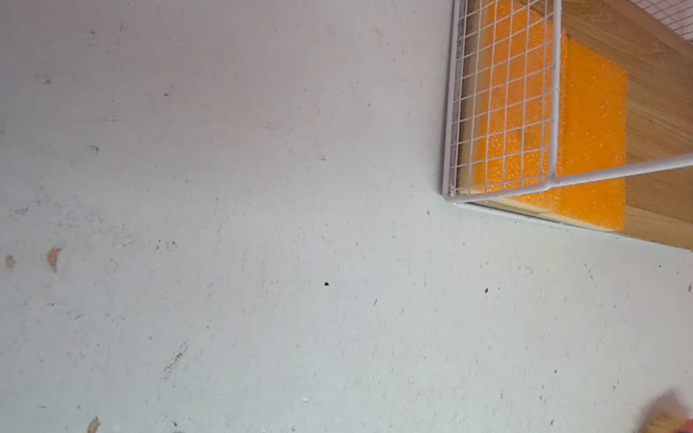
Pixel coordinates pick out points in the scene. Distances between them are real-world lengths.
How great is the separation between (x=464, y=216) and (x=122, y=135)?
0.604 feet

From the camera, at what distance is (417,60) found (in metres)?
0.280

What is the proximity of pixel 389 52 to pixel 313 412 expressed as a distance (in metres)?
0.185

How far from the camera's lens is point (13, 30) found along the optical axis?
0.199m

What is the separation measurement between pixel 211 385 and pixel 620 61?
0.362m

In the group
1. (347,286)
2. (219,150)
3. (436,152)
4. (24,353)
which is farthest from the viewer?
(436,152)

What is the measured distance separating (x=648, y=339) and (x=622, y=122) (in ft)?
0.596

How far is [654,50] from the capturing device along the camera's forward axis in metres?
0.380

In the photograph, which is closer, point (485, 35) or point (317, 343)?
point (317, 343)

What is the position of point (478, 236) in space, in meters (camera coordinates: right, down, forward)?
(0.086, 0.011, 0.295)

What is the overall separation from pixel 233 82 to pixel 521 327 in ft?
0.739

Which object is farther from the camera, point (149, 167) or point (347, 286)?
point (347, 286)

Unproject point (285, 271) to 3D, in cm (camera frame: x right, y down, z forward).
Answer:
(-2.7, 2.4, 24.1)

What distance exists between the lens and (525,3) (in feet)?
1.007

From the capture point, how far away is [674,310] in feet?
1.301

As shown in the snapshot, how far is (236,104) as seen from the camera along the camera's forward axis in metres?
0.233

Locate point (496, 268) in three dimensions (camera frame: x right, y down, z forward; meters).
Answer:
(0.099, 0.031, 0.301)

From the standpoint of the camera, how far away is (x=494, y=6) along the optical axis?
27.3 cm

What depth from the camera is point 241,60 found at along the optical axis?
0.772ft

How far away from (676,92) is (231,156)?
398 millimetres

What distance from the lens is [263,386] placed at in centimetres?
23.5

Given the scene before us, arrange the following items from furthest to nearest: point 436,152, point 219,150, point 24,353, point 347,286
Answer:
1. point 436,152
2. point 347,286
3. point 219,150
4. point 24,353
